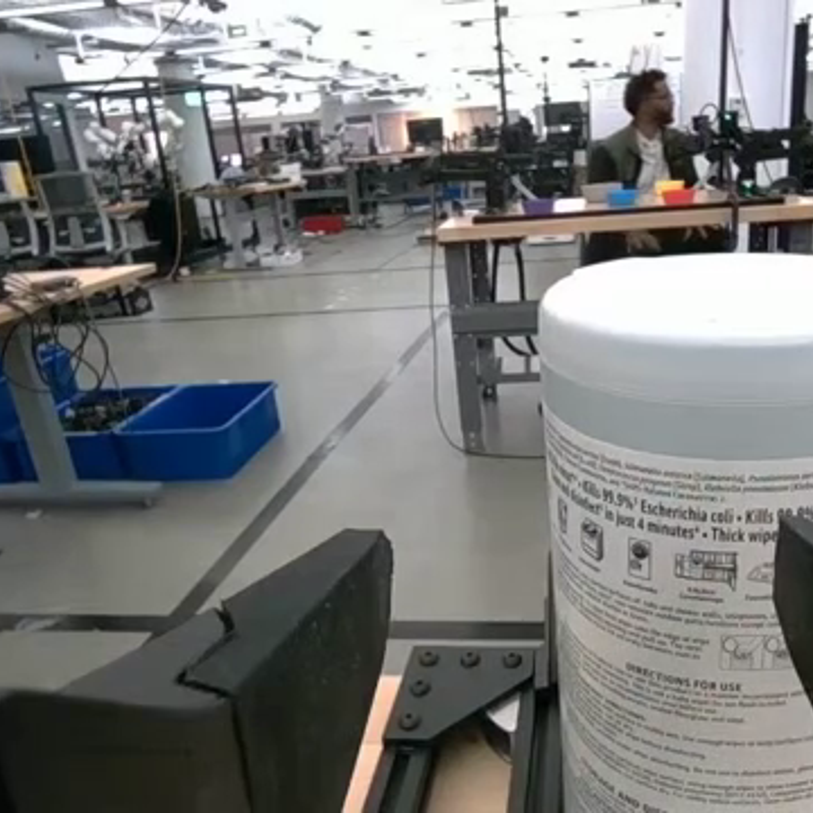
- Does the large white bottle seen at (737, 520) lie on the left-hand or right-hand side of the gripper?
- Right.
- By how much should the gripper move forward to bring its tips level with the large white bottle seen at (737, 520) in m?
- Approx. 0.057 m.
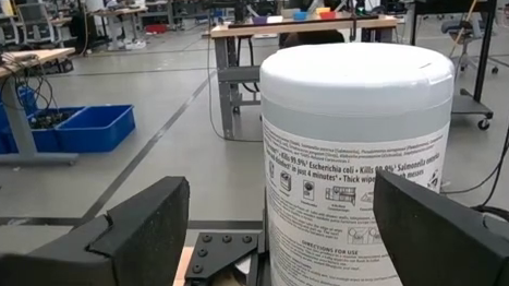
- Does the big white bottle seen at (358, 171) lie on the left-hand or right-hand side of the gripper?
- Right.
- By how much should the gripper move forward to bring its tips level with the big white bottle seen at (358, 171) in m?
- Approx. 0.056 m.
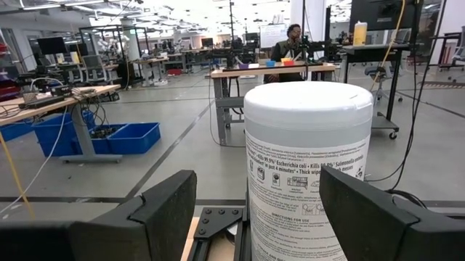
- Does the bottle seen at (309, 167) lie on the left-hand or right-hand side of the gripper?
- Right.
- By how much should the gripper move forward to bring its tips level with the bottle seen at (309, 167) in m?
- Approx. 0.056 m.
